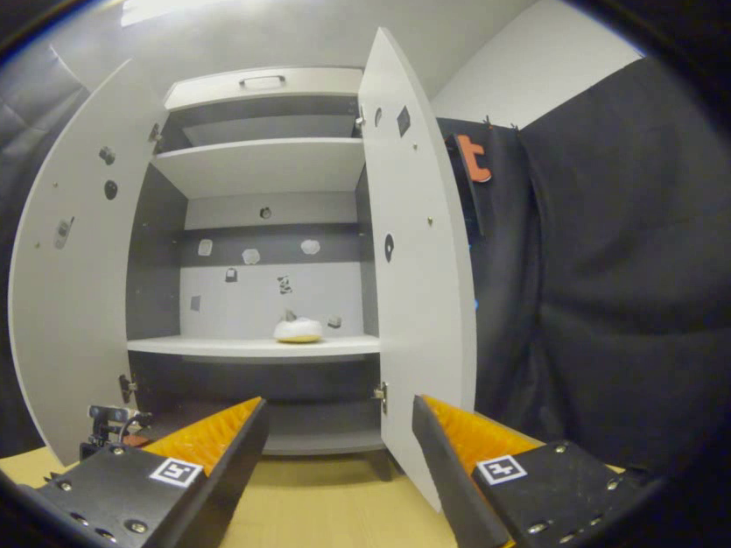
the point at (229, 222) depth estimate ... 71.3 cm
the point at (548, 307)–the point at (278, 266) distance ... 104.2 cm
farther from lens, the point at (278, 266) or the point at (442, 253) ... The point at (278, 266)
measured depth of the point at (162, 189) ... 52.5 cm
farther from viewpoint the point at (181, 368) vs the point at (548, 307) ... The point at (548, 307)
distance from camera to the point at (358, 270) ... 75.9 cm
